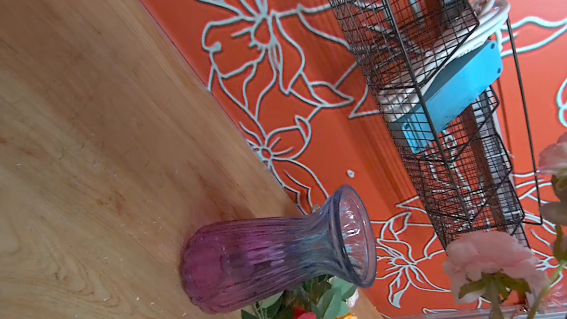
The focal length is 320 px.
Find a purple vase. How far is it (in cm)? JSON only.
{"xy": [245, 259], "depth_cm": 36.0}
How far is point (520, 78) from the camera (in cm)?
45.4
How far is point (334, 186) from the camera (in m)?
0.688
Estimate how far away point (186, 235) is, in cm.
42.5
